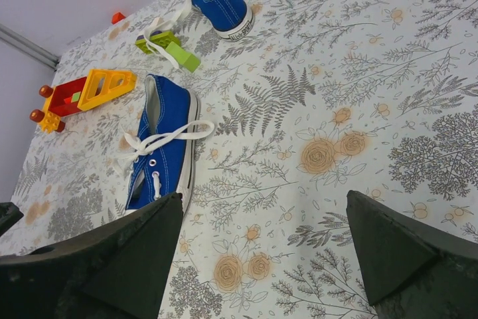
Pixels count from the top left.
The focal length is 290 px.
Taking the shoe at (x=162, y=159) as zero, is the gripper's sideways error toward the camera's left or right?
right
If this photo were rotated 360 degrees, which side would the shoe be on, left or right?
left
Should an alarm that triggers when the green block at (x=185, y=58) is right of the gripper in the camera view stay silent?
yes
